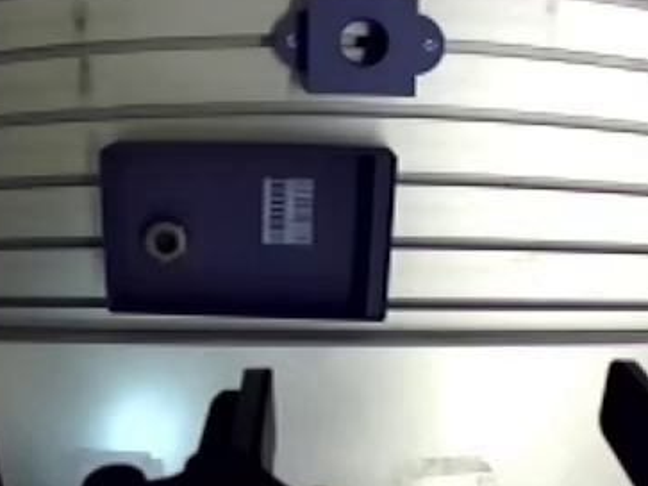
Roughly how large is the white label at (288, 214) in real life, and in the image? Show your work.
Real size ≈ 4.8 cm
Edges: (288, 179), (288, 243)
Apparent size = 243 − 179 = 64 px
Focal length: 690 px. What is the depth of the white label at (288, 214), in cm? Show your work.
Depth = focal length × real size / apparent size = 690 × 4.8 / 64 = 51.8 cm
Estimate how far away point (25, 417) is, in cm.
55.6
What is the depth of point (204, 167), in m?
0.49
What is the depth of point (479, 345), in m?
0.54
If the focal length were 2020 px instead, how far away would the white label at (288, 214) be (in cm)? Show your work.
Depth = focal length × real size / apparent size = 2020 × 4.8 / 64 = 151.5 cm
